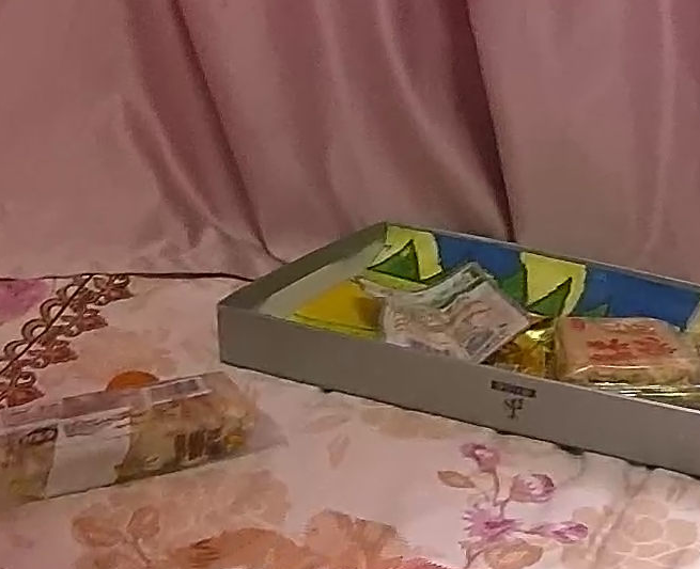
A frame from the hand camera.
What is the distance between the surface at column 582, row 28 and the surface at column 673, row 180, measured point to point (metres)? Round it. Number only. 0.14
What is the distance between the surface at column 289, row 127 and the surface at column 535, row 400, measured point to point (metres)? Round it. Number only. 0.35
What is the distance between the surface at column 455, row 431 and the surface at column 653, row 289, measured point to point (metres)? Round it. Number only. 0.27
